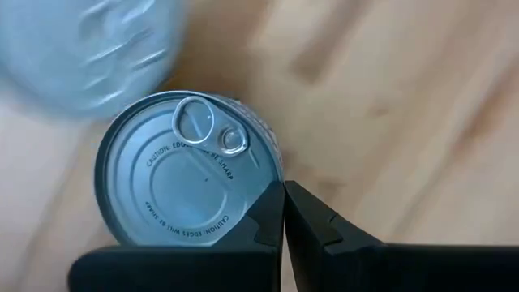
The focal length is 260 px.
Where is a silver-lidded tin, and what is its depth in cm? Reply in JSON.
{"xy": [188, 161], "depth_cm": 10.9}
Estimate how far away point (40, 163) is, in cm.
14.4
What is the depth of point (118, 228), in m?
0.114
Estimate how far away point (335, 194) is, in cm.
15.8
